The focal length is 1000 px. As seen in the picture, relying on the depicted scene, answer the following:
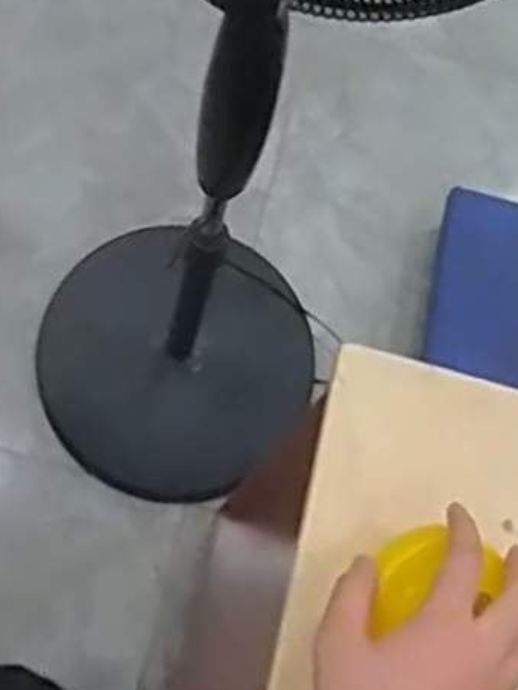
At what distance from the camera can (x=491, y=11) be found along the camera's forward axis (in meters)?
1.58

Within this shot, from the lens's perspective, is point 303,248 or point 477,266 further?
point 303,248

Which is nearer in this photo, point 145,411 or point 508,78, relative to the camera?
point 145,411

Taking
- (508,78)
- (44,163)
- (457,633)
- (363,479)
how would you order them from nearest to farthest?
1. (457,633)
2. (363,479)
3. (44,163)
4. (508,78)

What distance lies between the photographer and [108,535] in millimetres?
1312

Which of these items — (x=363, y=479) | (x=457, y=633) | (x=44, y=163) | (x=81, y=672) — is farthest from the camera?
(x=44, y=163)

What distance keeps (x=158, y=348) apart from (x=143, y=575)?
27.7cm

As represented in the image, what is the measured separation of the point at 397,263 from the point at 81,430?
506mm

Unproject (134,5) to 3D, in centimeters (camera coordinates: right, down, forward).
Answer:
(-19.4, -52.9, 150.5)

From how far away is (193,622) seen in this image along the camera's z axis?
4.105 ft

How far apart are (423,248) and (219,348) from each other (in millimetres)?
348

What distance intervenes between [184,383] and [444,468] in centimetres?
77.5

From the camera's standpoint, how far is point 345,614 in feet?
1.57

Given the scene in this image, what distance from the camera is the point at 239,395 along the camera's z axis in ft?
4.36

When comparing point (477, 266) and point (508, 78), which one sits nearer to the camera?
point (477, 266)

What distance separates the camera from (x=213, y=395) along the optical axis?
52.51 inches

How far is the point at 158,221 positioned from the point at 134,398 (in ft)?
0.82

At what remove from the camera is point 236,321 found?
134.4cm

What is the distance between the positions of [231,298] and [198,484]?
0.24 meters

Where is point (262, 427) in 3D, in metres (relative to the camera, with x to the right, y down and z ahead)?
(0.003, 0.102, 1.316)

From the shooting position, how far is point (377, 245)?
1.48 m

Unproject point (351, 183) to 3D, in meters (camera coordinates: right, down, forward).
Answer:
(0.138, -0.240, 1.486)

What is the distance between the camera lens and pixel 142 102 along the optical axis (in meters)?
1.46
